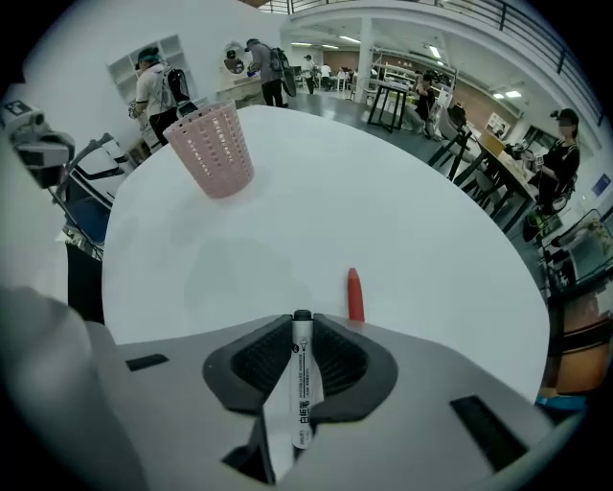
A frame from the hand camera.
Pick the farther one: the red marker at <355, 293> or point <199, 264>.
Point <199, 264>
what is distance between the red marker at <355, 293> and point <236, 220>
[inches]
6 inches
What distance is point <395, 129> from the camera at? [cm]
196 centimeters
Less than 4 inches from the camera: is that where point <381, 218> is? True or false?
False
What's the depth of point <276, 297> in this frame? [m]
0.12 meters
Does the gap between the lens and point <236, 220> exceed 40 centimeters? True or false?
False
